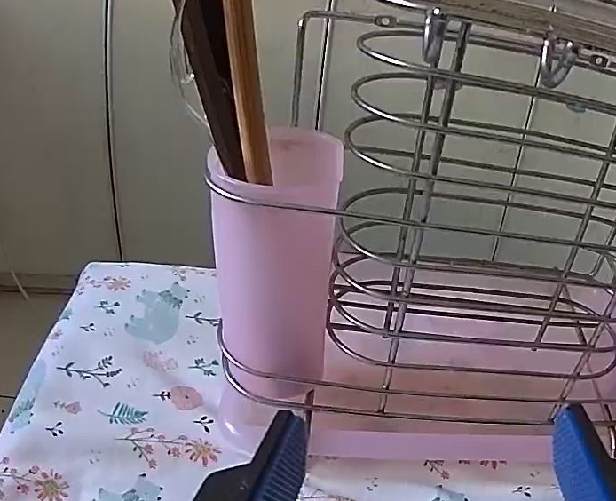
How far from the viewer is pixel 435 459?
0.880 ft

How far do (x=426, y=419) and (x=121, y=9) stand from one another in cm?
86.1

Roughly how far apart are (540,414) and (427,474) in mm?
72

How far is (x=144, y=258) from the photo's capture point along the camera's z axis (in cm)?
111.3

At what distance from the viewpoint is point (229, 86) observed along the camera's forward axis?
9.04 inches

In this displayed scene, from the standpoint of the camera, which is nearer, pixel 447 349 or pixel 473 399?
pixel 473 399

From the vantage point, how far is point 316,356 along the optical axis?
26.8 centimetres

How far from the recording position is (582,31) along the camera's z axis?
0.164 meters

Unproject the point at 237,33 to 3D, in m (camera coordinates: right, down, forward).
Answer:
(-0.034, -0.093, 0.224)

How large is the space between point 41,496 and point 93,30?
83.1 cm

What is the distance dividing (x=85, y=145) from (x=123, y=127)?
0.293 ft

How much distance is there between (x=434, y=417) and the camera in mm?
272

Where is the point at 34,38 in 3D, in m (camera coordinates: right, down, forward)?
(-0.520, -0.381, 0.862)

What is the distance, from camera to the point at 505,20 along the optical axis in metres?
0.159

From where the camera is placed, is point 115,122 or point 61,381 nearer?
point 61,381

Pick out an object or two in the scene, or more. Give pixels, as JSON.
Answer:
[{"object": "wire rack", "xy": [482, 191]}]

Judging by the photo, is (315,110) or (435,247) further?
(435,247)

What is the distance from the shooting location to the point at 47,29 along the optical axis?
33.74 inches
